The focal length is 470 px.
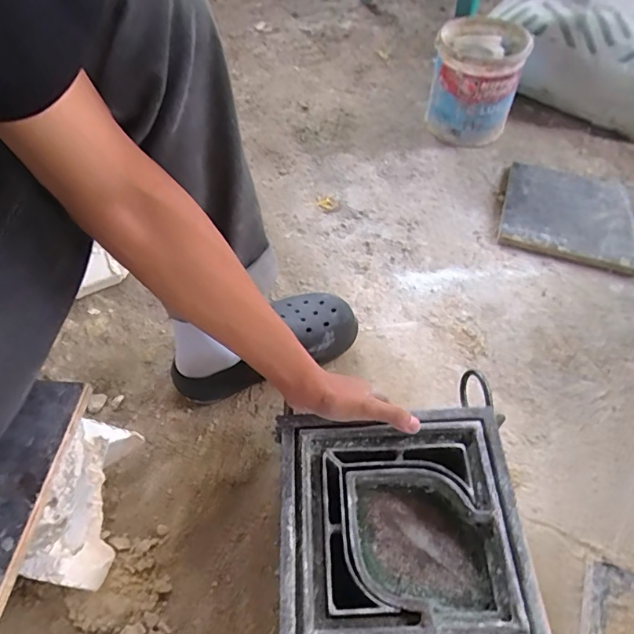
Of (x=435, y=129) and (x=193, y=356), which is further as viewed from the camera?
(x=435, y=129)

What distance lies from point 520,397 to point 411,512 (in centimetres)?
29.7

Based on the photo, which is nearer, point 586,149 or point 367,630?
point 367,630

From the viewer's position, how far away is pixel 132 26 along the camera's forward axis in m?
0.310

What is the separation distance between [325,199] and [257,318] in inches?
22.10

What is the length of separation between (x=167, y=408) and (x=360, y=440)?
32.1cm

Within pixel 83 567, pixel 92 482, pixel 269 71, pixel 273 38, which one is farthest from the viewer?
pixel 273 38

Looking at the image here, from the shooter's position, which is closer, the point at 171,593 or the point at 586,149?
the point at 171,593

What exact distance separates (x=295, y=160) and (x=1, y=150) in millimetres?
763

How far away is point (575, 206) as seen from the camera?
93.5cm

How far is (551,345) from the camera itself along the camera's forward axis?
0.739 m

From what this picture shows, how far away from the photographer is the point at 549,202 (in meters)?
0.927

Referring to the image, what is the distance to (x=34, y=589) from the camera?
1.809 ft

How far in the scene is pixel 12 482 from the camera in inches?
17.63

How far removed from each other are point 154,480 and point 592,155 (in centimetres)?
115.1

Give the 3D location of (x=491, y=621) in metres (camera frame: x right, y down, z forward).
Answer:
(0.151, 0.264, 0.404)

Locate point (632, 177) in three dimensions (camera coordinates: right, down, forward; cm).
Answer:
(72.1, -31.8, 106.9)

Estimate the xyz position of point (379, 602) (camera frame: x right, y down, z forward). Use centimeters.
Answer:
(5.5, 25.1, 41.1)

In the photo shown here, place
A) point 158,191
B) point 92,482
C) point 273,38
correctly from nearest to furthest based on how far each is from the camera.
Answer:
point 158,191 → point 92,482 → point 273,38

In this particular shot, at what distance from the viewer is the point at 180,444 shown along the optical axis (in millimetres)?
650

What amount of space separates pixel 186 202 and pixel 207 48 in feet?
0.385

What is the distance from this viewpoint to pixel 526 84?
1.138m

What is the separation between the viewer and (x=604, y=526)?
1.888 feet
